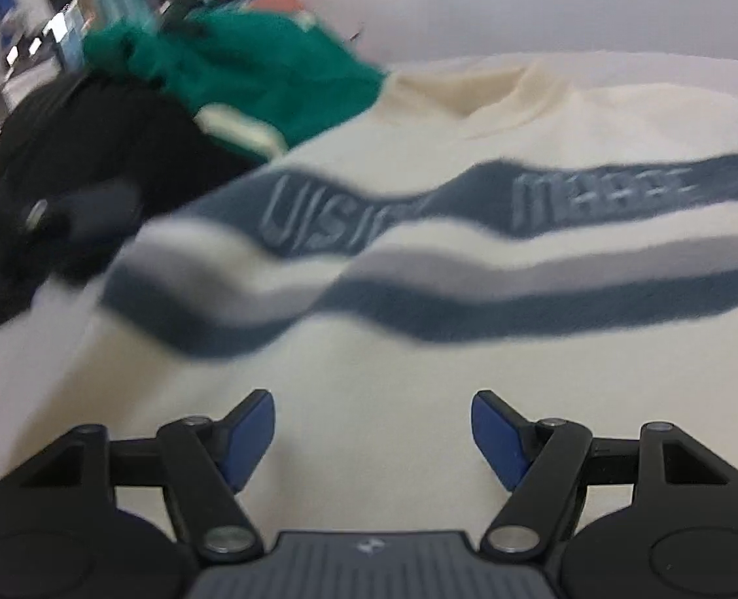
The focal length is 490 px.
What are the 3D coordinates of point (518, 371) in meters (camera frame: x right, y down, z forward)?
(0.060, 0.029, 0.187)

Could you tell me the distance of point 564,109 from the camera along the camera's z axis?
38.1 cm

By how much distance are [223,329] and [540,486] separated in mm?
220

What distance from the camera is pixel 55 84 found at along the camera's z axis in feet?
1.350

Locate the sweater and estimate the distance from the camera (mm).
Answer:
(431, 305), 227 mm

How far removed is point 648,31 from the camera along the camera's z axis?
1152mm

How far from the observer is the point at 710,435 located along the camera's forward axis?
131mm

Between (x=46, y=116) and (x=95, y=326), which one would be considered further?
(x=46, y=116)

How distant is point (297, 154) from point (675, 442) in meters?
0.349

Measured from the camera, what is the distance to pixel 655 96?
0.354 meters

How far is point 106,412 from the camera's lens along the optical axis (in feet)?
0.720

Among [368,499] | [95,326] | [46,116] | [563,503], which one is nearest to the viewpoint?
[563,503]

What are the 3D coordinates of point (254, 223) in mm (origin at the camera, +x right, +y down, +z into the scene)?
(-74, -49, 305)

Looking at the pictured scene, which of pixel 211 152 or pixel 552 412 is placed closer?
pixel 552 412

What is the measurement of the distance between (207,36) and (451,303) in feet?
1.314

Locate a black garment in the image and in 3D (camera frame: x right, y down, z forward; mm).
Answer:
(104, 141), at (-262, -154, 408)

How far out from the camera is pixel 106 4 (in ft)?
3.603

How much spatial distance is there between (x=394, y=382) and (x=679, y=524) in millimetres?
149

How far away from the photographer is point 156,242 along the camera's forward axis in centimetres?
26.9
